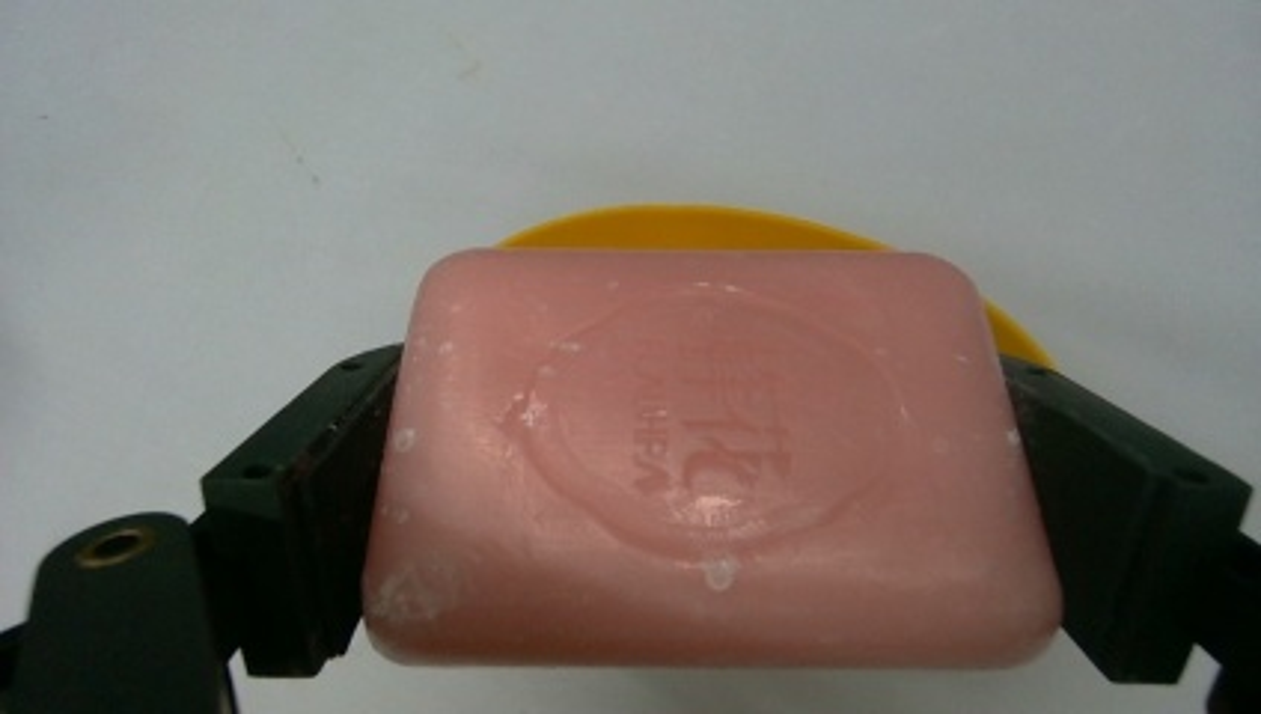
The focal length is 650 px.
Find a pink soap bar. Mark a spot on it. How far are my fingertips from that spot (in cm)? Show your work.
Where the fingertips would meet: pixel (680, 394), depth ~ 11.2 cm
Pink soap bar: pixel (706, 471), depth ~ 7.1 cm
Forward = object depth - fingertip depth = 7.1 - 11.2 = -4.1 cm
Right of the fingertips ~ 0.0 cm
Down from the fingertips ~ 0.6 cm
Distance = sqrt(forward**2 + right**2 + down**2) = sqrt((-4.1)**2 + 0.0**2 + 0.6**2) = 4.1 cm
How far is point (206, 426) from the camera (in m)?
0.21
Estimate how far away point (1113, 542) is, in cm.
6.7
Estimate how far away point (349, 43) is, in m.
0.27
